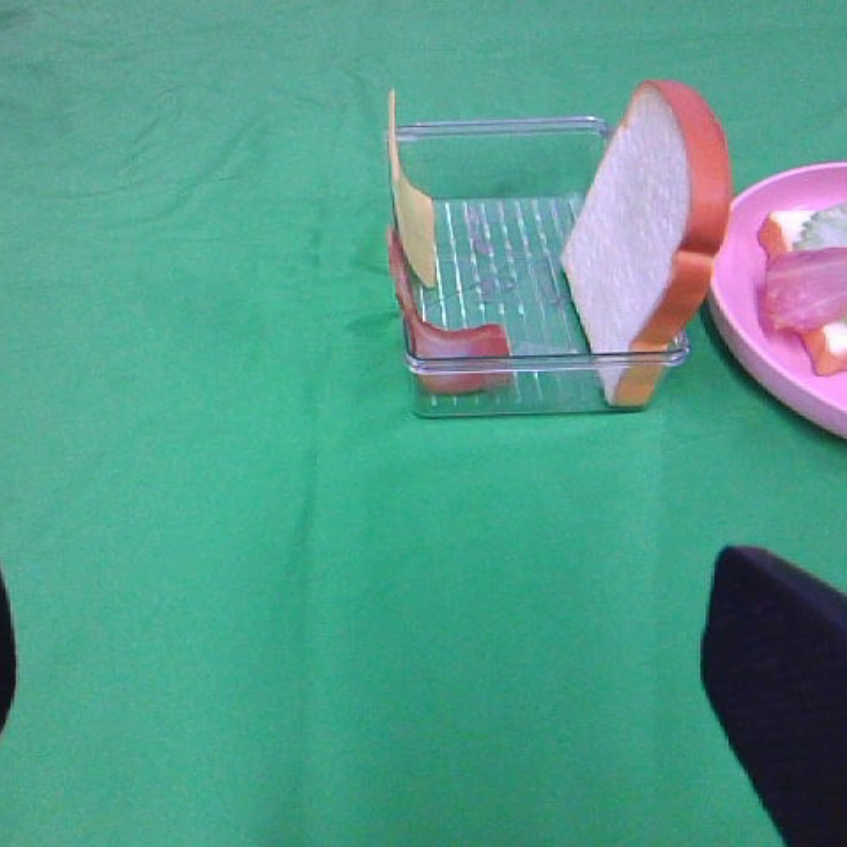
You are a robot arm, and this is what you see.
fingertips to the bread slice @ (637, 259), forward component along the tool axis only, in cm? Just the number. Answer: 30.3
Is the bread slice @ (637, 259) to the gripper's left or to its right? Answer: right
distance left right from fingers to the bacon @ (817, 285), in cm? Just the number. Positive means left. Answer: -24.5
